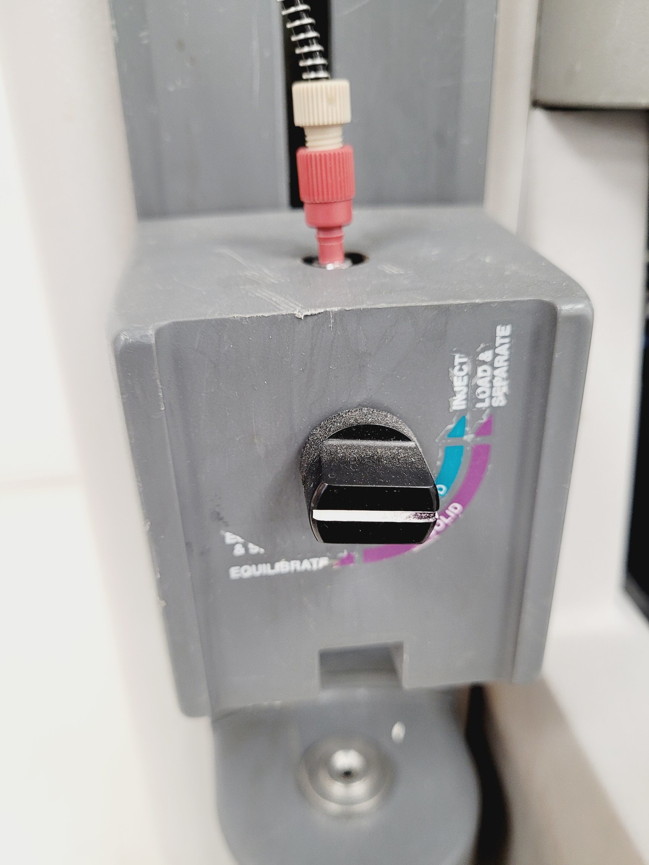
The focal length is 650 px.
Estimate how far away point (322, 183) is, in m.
0.111
